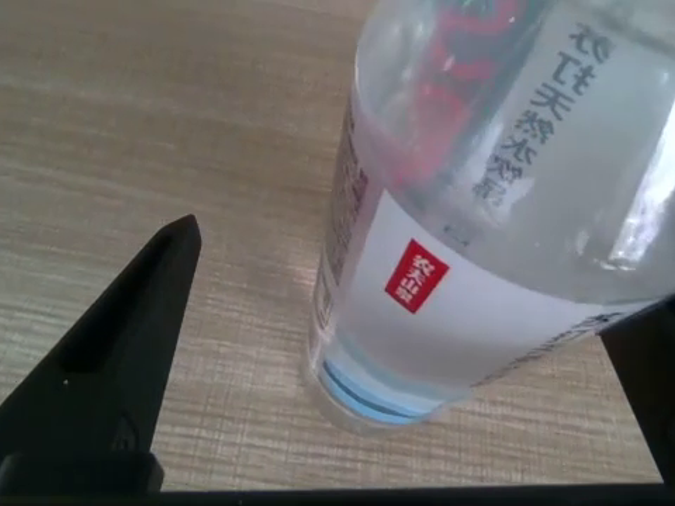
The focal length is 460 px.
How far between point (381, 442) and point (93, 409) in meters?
0.141

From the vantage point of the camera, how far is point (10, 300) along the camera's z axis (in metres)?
0.193

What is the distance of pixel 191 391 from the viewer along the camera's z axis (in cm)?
18.5

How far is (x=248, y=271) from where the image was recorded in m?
0.212

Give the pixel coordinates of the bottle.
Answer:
[484,253]

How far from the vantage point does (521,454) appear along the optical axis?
190mm

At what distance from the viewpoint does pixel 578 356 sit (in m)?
0.210

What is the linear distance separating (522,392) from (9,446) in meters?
0.192

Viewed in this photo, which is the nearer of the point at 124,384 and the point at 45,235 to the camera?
the point at 124,384

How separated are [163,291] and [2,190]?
17.8 centimetres

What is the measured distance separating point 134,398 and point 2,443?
2.0cm

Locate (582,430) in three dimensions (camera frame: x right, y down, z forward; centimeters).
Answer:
(10.8, 7.8, 19.7)

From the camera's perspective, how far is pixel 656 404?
8.4cm

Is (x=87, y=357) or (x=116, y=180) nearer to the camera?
(x=87, y=357)

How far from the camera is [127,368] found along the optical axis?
7.7 centimetres

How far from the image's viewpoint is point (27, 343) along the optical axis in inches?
7.33

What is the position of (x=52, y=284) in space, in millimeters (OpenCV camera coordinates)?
(-125, 14, 198)
